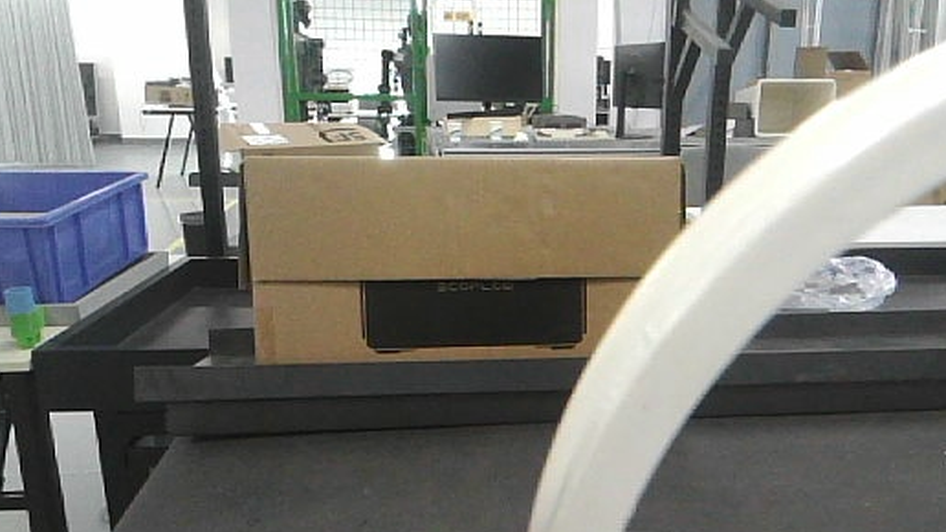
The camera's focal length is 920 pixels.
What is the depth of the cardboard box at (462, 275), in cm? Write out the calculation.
Physical span ≈ 21.2 cm
Edges: (462, 156), (462, 358)
Span in pixels = 358 − 156 = 202 px
Distance from the camera = focal length × physical span ÷ span in pixels = 920 × 21.2 ÷ 202 = 96.6 cm
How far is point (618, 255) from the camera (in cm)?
97.7
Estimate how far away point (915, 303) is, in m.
1.748
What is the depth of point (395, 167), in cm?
92.0
